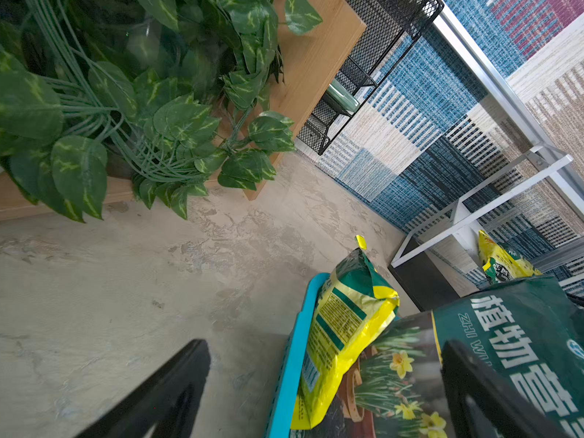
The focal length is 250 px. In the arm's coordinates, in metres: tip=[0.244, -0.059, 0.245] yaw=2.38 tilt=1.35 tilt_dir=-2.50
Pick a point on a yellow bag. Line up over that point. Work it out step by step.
Yellow bag: pixel (357, 304)
Where the gripper would land: (172, 433)
Error right in the picture ≈ 0.090 m
Error up in the picture ≈ 0.078 m
Picture right, in the arm's axes = (cos(yaw), sin(yaw)) = (cos(2.38), sin(2.38)) = (-0.724, 0.690)
Picture up, in the arm's axes = (-sin(yaw), cos(yaw)) = (-0.690, -0.724)
Move = error right · picture right + error up · picture up = 0.090 · (-0.724, 0.690) + 0.078 · (-0.690, -0.724) = (-0.119, 0.006) m
New position = tip + move = (0.244, -0.059) + (-0.119, 0.006) = (0.125, -0.053) m
Distance to move = √((-0.119)² + 0.006²) = 0.119 m
Already lined up (within 0.02 m)? 0.119 ≥ 0.02, so no
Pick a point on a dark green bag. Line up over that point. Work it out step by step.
Dark green bag: pixel (547, 345)
Where the gripper would land: (172, 433)
Error right in the picture ≈ 0.215 m
Error up in the picture ≈ 0.044 m
Picture right, in the arm's axes = (cos(yaw), sin(yaw)) = (cos(2.38), sin(2.38)) = (-0.724, 0.690)
Picture up, in the arm's axes = (-sin(yaw), cos(yaw)) = (-0.690, -0.724)
Move = error right · picture right + error up · picture up = 0.215 · (-0.724, 0.690) + 0.044 · (-0.690, -0.724) = (-0.186, 0.116) m
New position = tip + move = (0.244, -0.059) + (-0.186, 0.116) = (0.058, 0.057) m
Distance to move = √((-0.186)² + 0.116²) = 0.219 m
Already lined up (within 0.02 m)? 0.219 ≥ 0.02, so no
